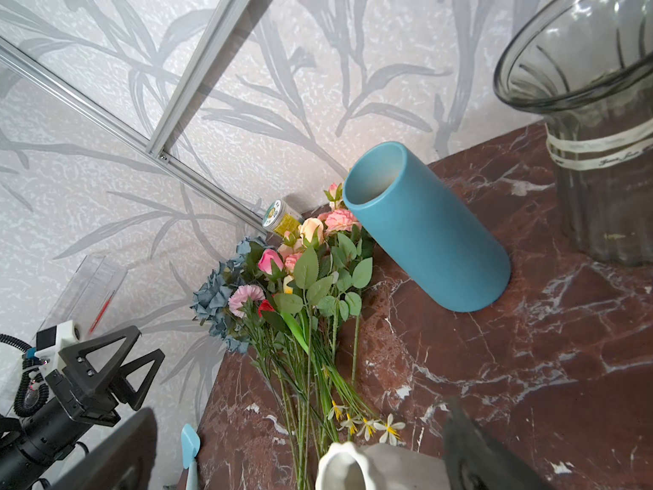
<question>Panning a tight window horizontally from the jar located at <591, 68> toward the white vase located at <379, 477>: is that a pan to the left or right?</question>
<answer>left</answer>
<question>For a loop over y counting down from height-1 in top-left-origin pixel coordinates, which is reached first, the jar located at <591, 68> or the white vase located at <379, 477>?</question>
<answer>the white vase</answer>
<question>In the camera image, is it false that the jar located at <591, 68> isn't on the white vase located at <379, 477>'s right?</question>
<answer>yes</answer>
